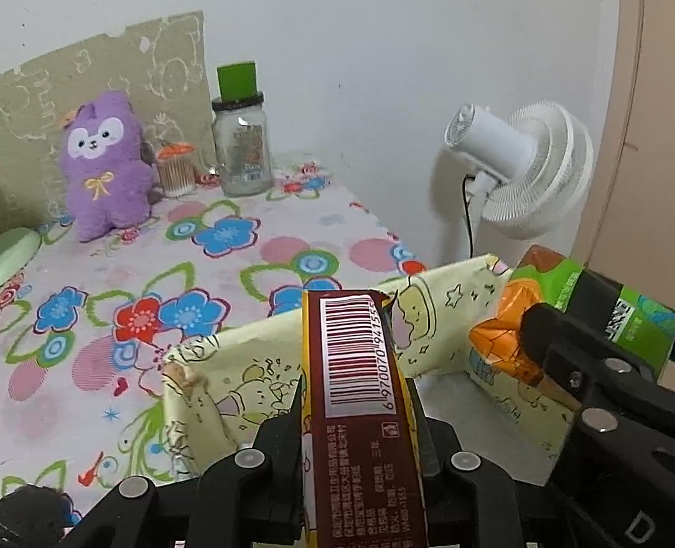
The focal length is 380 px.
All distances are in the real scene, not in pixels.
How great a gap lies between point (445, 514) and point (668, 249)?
1125 millimetres

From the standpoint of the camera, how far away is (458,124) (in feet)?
2.085

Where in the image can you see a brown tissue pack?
[361, 438]

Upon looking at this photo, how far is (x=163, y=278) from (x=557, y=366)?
0.383 meters

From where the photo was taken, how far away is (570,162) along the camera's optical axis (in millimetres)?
537

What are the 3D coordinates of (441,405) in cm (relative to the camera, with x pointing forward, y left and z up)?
(23.9, -6.9, -8.7)

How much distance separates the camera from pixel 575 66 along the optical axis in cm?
76.6

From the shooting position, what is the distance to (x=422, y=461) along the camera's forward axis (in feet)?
0.234

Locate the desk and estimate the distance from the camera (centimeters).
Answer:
(37, 351), 29.5 centimeters

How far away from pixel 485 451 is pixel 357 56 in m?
0.643

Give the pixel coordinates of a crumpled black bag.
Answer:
(12, 532)

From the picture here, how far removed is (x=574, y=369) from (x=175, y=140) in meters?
0.644

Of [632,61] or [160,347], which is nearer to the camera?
[160,347]

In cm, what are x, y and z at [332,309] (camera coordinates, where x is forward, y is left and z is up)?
(9.0, 0.1, -0.8)

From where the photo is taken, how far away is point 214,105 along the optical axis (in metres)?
0.459

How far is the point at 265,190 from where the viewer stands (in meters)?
0.539

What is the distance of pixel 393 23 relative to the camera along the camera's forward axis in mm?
588

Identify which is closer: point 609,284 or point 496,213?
point 609,284

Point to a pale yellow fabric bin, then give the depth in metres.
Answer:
(236, 370), 0.182 metres

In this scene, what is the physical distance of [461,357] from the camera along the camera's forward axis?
251mm

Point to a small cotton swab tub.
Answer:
(175, 168)

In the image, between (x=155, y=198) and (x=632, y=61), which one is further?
(x=632, y=61)
